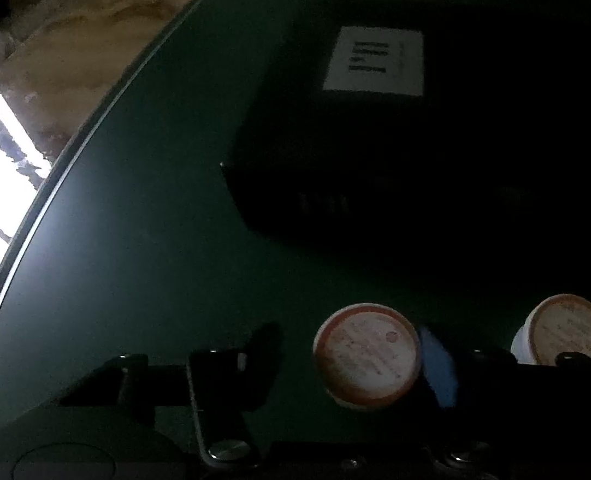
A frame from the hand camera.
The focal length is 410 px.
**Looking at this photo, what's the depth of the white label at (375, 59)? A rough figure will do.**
0.19 m

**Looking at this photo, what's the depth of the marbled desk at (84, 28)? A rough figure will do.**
0.45 m

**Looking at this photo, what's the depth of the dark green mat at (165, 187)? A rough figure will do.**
0.23 m

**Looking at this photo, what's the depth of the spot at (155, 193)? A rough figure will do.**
0.23 m

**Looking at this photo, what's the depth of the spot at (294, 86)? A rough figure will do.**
0.19 m

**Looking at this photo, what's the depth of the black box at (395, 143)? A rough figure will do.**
0.16 m

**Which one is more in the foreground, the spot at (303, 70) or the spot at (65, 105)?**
the spot at (303, 70)

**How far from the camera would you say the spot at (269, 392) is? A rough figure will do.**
0.16 m

